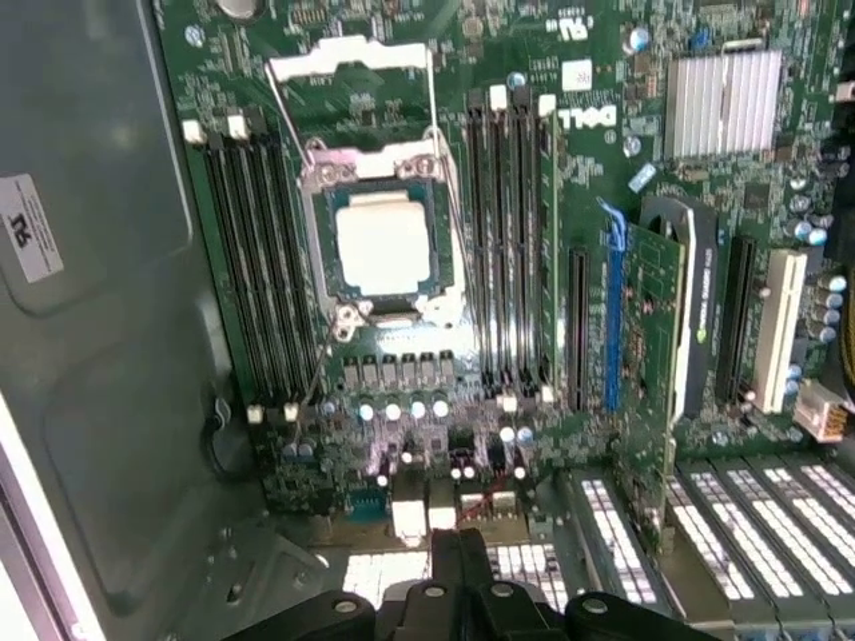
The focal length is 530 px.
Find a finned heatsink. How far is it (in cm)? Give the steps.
Pixel: (722, 100)
Edge pixels: (719, 55), (729, 152)
Apparent span = √((729 - 719)² + (152 - 55)²) = 98 px
True span ≈ 4.1 cm
Depth = focal length · true span / apparent span = 530 · 4.1 / 98 = 22.2 cm
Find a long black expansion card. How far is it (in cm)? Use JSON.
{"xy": [655, 307], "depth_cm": 21.8}
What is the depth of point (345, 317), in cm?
27.3
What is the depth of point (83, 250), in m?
0.179
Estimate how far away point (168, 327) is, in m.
0.233
